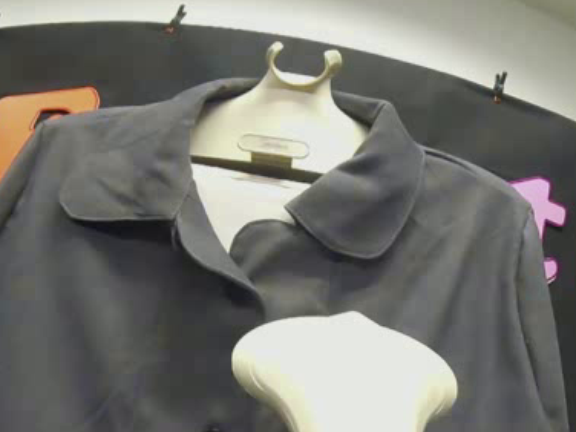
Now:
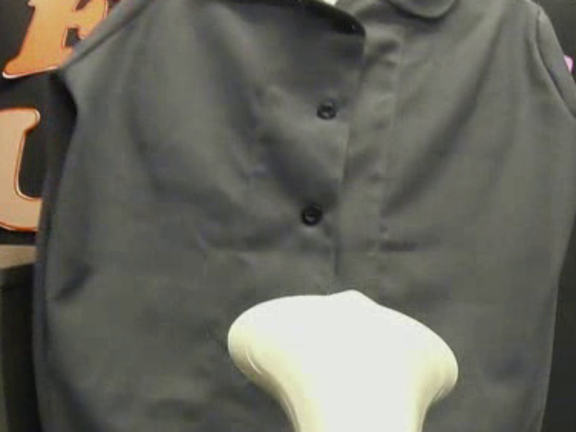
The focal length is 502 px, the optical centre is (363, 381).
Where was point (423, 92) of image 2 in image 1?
hidden
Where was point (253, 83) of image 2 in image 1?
[115, 378]
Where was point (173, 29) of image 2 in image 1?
[26, 279]
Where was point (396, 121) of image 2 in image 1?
out of view
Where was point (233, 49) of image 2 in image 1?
[92, 327]
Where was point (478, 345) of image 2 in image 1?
out of view
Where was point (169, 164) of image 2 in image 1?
out of view
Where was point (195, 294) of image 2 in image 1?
out of view
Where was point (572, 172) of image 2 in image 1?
out of view
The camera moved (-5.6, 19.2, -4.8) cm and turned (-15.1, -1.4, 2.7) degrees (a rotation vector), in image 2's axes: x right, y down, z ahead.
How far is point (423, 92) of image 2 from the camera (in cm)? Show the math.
In image 1: hidden, so can't triangulate
Depth ≈ 34.0 cm
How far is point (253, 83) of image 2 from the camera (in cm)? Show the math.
In image 1: (115, 378)
Lens distortion: too large to triangulate
Depth ≈ 30.9 cm
